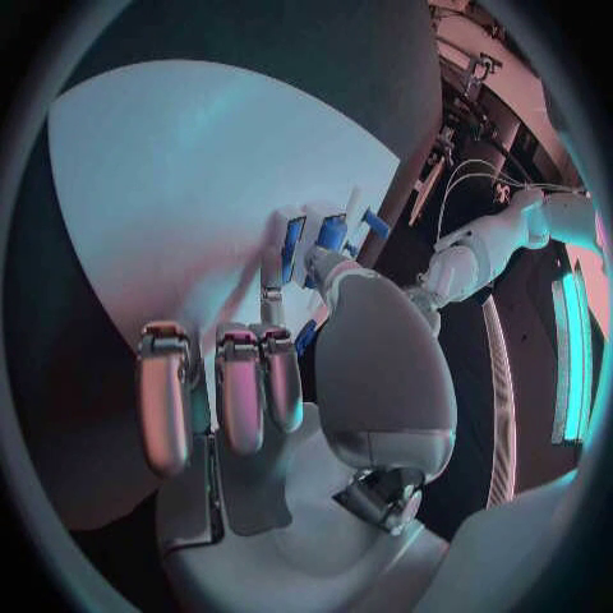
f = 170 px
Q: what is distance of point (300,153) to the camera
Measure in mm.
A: 99 mm.
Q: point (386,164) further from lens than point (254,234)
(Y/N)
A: Y.
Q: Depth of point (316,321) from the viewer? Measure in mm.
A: 404 mm.
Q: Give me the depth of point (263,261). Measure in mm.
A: 127 mm.
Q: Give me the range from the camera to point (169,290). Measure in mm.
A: 80 mm.
